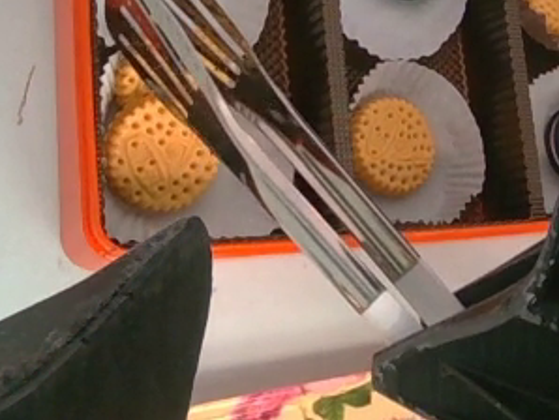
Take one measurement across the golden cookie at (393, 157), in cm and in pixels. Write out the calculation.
True size ≈ 4.9 cm
Opposite edges: (390, 98), (396, 195)
Apparent size = sqrt((396 - 390)^2 + (195 - 98)^2) = 97 px
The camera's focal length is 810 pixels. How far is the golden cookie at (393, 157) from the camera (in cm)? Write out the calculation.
Depth = focal length * true size / apparent size = 810 * 4.9 / 97 = 40.9 cm
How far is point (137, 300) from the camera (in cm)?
10.8
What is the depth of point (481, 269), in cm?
42.8
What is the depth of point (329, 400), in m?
0.365
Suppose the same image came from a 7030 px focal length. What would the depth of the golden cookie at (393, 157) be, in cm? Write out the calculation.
Depth = focal length * true size / apparent size = 7030 * 4.9 / 97 = 355.1 cm
